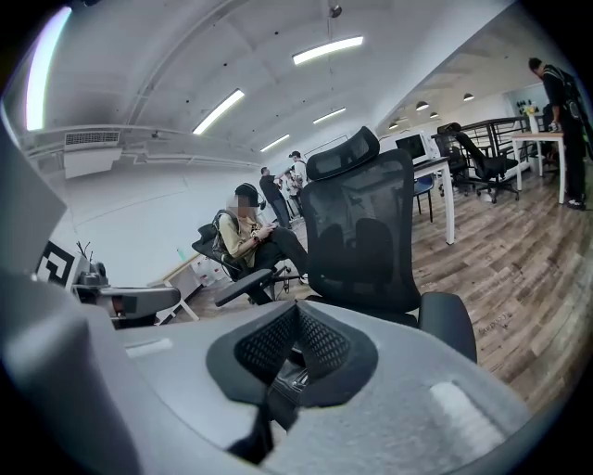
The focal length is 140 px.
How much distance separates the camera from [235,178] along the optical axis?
413.5cm

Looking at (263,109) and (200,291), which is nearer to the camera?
(200,291)

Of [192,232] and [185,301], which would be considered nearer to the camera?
[185,301]

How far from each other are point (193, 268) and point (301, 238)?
2.233m

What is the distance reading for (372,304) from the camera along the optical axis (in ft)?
1.463

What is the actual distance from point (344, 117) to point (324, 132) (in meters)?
0.814

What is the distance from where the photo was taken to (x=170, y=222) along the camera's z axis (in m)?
2.133

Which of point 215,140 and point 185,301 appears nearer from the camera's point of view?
point 185,301

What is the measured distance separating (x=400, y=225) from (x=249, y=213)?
1104mm

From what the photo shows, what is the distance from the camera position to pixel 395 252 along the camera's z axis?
0.383m

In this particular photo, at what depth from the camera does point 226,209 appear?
1084 millimetres

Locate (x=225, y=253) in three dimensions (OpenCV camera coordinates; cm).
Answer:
(-66.7, 19.0, 119.9)

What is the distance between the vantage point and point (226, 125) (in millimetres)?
3003

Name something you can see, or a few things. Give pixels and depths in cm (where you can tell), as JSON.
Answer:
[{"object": "chair", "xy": [361, 222], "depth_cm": 47.5}, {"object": "strap", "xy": [269, 408]}]

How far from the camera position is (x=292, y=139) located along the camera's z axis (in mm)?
4384

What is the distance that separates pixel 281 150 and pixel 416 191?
472.3 centimetres

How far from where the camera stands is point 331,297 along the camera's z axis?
58.5 centimetres

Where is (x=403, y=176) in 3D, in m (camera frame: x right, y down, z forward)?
(0.334, -0.178, 0.363)
